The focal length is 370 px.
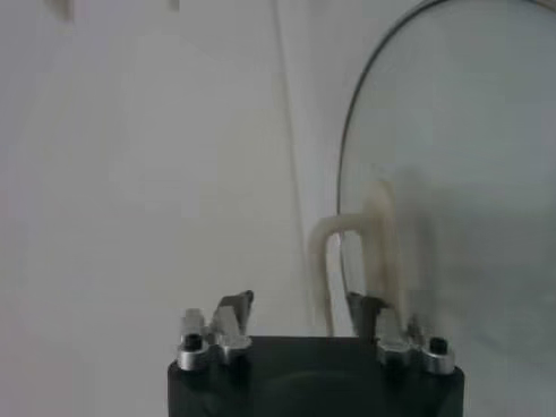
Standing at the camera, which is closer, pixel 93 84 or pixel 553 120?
pixel 553 120

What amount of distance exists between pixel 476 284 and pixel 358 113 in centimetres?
15.1

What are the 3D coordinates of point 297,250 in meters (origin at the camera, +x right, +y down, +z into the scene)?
(0.028, 0.061, 0.534)

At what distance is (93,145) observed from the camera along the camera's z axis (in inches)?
19.58

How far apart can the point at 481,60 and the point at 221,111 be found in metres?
0.41

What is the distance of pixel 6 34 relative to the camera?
47.7 centimetres

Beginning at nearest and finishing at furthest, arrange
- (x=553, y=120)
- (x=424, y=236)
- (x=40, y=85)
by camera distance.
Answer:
(x=553, y=120), (x=424, y=236), (x=40, y=85)

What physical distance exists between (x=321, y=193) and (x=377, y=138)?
0.463ft

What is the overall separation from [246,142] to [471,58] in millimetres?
388

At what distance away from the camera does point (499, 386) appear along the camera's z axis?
17.0cm

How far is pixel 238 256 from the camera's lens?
52.8 cm

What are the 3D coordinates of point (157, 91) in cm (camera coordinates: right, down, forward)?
(-16.0, -15.7, 50.4)

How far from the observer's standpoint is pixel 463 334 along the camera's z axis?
19.0cm

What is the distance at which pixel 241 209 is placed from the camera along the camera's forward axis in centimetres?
52.6

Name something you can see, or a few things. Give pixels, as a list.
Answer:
- cream handle (381, 256)

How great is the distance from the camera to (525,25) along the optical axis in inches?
5.10

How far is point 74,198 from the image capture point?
1.633 ft

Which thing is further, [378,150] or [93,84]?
[93,84]
